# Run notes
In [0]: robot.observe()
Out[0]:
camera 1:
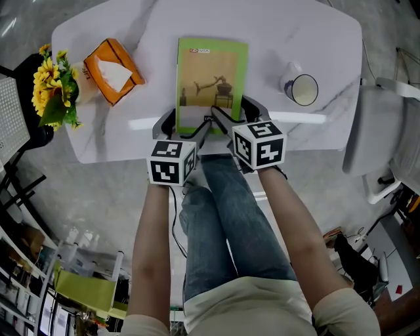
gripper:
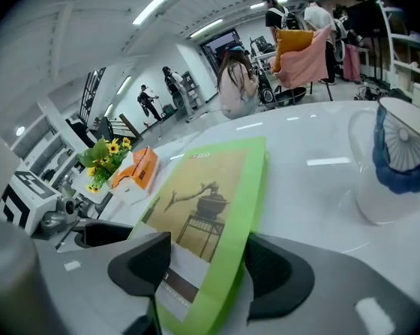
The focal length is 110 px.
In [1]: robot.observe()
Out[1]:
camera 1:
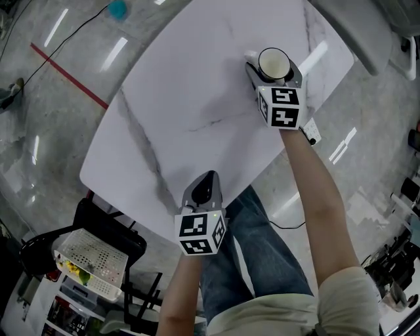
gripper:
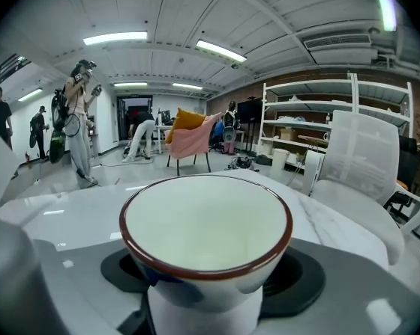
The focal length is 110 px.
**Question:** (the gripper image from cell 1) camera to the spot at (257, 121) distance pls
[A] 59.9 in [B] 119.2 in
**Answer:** [B]

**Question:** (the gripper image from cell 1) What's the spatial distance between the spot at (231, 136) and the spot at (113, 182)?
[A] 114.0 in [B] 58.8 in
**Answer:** [A]

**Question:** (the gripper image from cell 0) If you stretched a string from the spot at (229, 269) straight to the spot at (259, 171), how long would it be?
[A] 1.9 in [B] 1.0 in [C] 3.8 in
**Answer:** [C]

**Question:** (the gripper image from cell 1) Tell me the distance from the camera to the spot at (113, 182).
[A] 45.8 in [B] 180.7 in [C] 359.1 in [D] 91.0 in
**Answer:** [A]

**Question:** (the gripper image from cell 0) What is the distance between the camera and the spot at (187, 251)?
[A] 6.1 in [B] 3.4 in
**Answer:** [B]

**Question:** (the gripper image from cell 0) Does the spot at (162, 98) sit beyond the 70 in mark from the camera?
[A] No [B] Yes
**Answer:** [B]

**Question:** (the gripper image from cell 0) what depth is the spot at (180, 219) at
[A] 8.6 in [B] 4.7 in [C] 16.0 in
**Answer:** [B]

